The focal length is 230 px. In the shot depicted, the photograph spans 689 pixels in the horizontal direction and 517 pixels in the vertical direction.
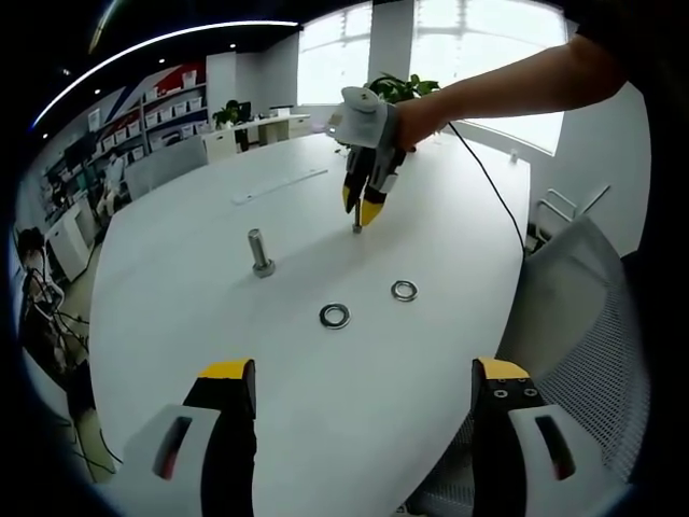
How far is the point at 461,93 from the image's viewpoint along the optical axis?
8.20 inches

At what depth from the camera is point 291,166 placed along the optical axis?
675 millimetres

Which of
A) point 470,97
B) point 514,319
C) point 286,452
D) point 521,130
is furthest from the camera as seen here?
point 521,130

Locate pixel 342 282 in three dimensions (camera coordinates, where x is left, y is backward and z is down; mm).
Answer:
(19, -297, 25)

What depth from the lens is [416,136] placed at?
25.0cm

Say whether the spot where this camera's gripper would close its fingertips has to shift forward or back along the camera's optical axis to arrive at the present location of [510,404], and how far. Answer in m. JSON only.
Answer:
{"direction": "back", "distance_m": 0.055}

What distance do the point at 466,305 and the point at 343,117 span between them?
0.274 meters

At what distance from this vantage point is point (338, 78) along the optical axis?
251.6 centimetres

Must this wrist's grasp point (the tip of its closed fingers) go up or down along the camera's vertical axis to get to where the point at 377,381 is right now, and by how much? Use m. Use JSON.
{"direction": "down", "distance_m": 0.055}

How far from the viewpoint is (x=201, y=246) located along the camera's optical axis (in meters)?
0.349

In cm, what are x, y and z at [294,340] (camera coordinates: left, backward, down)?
(6.7, -22.8, 8.3)

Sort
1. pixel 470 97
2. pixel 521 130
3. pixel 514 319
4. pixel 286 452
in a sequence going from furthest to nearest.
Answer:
pixel 521 130 > pixel 514 319 > pixel 470 97 > pixel 286 452

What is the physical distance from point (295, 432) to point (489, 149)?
73.86 inches

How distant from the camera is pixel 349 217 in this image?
16.75 inches

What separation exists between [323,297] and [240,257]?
0.160 metres

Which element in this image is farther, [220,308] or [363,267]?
[363,267]

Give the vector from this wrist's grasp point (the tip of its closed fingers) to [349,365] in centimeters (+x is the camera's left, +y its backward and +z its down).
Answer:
(1.1, -9.4, 4.2)

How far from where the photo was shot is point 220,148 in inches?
76.82

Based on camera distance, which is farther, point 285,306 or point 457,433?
point 285,306

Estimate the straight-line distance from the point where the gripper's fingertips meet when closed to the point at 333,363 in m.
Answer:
0.108

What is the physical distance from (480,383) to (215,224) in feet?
1.630

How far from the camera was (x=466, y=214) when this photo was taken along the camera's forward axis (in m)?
0.464

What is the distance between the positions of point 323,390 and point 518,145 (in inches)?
99.08

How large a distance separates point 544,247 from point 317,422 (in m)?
0.438

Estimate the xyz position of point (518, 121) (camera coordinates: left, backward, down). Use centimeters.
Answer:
(-158.4, -149.0, -140.0)

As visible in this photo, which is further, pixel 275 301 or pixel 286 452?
pixel 275 301

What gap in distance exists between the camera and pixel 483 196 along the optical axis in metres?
0.568
